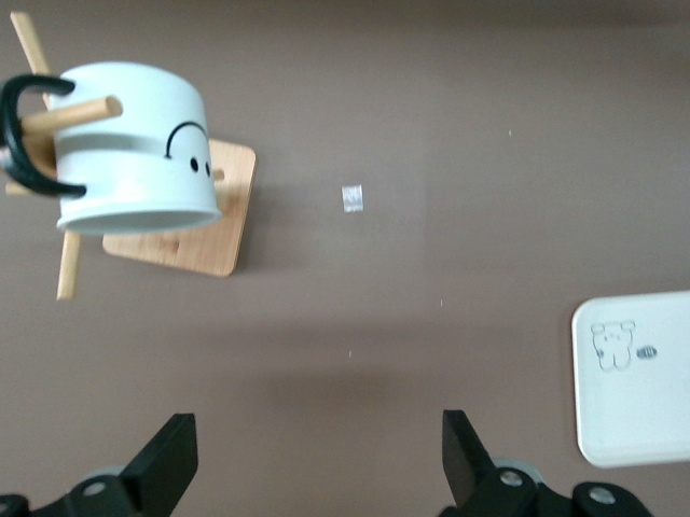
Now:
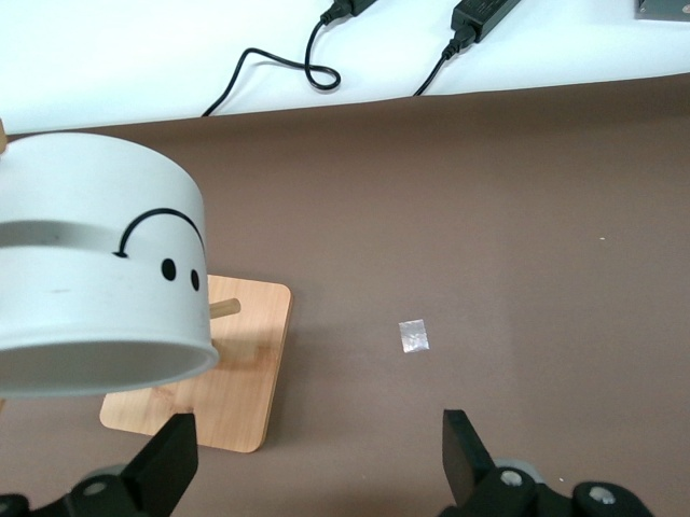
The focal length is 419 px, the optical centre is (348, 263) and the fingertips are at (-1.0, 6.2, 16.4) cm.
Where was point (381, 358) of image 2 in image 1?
[325, 213]
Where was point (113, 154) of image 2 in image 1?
[152, 81]
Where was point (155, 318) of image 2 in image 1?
[190, 195]
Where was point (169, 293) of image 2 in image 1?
[196, 180]
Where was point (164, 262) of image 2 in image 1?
[191, 160]
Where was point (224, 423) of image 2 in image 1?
[204, 254]
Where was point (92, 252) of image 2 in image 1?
[150, 155]
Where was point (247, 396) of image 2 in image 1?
[221, 236]
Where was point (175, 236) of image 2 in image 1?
[195, 141]
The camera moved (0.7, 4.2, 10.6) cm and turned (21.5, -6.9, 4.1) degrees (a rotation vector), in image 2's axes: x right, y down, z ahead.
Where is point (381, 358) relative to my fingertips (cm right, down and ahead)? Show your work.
Match in image 1: (325, 213)
Lens distortion: small
Corrected for the turn = (325, 213) rotated by (-21.5, 6.9, -4.1) degrees = (378, 373)
Parallax in y = 373 − 358 = 15 px
Pixels from centre = 373 − 263 = 110 px
Depth = (focal length × move down − pixels from centre × move ahead) ÷ parallax = (419 × 4.2 − 110 × 10.6) ÷ 15 = (1759.8 − 1166) ÷ 15 = 593.8 ÷ 15 = 39.6 cm
Right of the camera = (x − centre x) × depth ÷ focal length = (381 − 348) × 39.6 ÷ 419 = 3.1 cm
Down from the camera = (y − centre y) × depth ÷ focal length = (358 − 263) × 39.6 ÷ 419 = 9.0 cm
From the fingertips = (right, down, depth) − fingertips = (3.1, 9.0, 39.6) − (-1.0, 6.2, 16.4) = (4.1, 2.8, 23.2) cm
Between the fingers? no
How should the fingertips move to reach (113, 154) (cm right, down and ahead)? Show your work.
Match in image 1: (152, 81)
Lens distortion: small
Corrected for the turn = (152, 81) rotated by (-21.5, 6.9, -4.1) degrees = (217, 263)
Parallax in y = 263 − 154 = 109 px
Pixels from centre = 263 − 263 = 0 px
Depth = (focal length × move down − pixels from centre × move ahead) ÷ parallax = (419 × 4.2 − 0 × 10.6) ÷ 109 = (1759.8 − 0) ÷ 109 = 1759.8 ÷ 109 = 16.1 cm
Right of the camera = (x − centre x) × depth ÷ focal length = (113 − 348) × 16.1 ÷ 419 = -9.0 cm
Down from the camera = (y − centre y) × depth ÷ focal length = (154 − 263) × 16.1 ÷ 419 = -4.2 cm
From the fingertips = (right, down, depth) − fingertips = (-9.0, -4.2, 16.1) − (-1.0, 6.2, 16.4) = (-8.0, -10.4, -0.3) cm
Between the fingers? no
